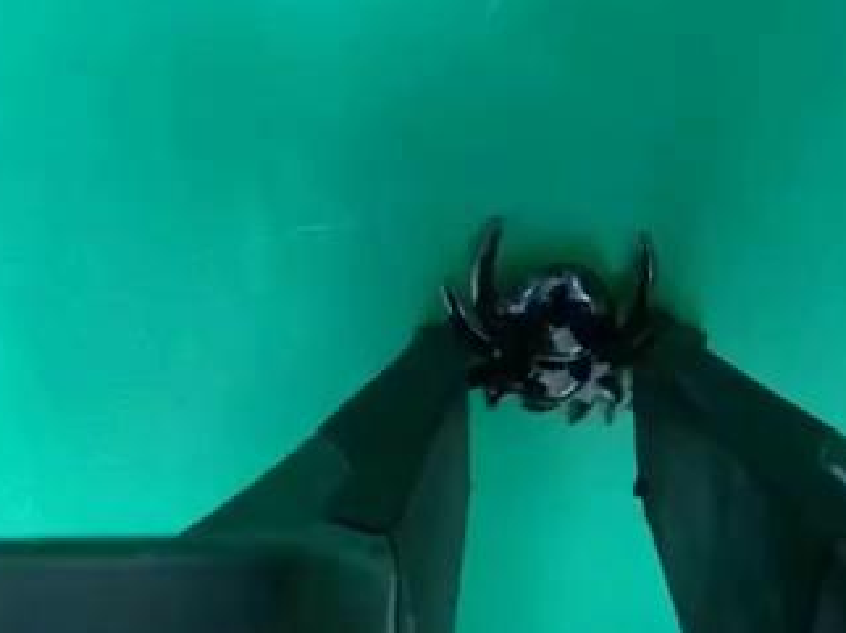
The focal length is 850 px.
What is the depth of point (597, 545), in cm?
11.9
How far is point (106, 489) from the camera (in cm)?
11.6
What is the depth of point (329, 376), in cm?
11.0
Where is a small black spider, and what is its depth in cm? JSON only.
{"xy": [555, 345], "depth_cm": 10.3}
